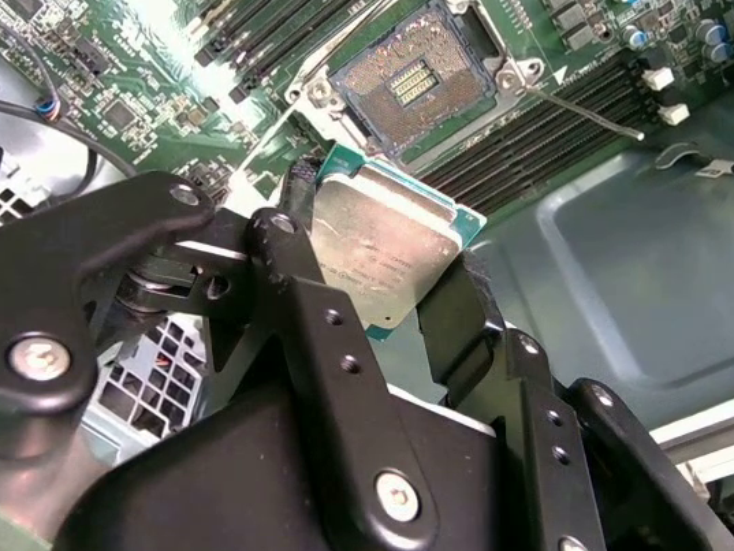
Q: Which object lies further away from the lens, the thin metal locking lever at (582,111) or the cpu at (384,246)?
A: thin metal locking lever
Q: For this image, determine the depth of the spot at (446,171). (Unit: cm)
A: 27.2
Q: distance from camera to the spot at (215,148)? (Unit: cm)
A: 26.5
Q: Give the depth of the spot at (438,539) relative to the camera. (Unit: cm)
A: 7.0
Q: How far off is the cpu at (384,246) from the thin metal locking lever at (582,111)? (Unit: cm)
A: 11.9
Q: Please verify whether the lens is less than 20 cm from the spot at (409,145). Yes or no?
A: No.
